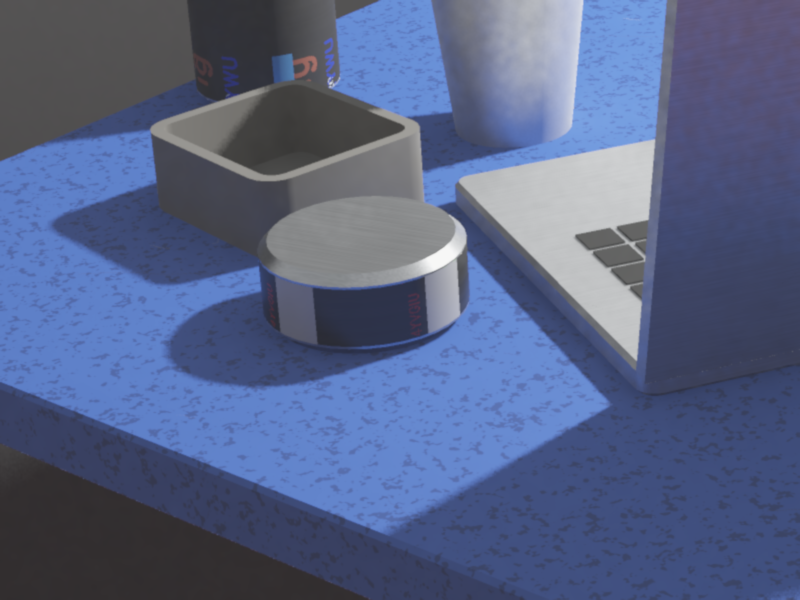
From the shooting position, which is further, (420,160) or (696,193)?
(420,160)

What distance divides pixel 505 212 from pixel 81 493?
709 mm

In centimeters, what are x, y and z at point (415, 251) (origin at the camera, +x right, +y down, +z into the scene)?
(0.6, -1.9, 95.4)

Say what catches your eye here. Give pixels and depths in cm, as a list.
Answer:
- can [364, 274]: 93.9 cm

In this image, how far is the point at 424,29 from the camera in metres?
1.303

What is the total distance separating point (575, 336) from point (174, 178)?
22.3 centimetres

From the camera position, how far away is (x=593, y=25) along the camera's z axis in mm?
1291

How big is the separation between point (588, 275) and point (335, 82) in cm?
28.6

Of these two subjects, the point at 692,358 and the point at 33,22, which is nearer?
the point at 692,358

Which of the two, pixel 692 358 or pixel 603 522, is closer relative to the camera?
pixel 603 522

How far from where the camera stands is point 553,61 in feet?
3.684

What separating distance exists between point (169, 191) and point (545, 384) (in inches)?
9.69

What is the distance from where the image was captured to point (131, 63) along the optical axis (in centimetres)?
161.2

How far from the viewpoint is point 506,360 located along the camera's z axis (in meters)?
0.940

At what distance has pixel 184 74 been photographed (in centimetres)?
165.3

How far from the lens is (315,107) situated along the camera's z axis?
1126 mm

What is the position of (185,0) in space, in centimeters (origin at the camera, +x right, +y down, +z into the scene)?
(-14.6, -20.4, 163.6)

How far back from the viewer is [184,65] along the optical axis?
5.415ft
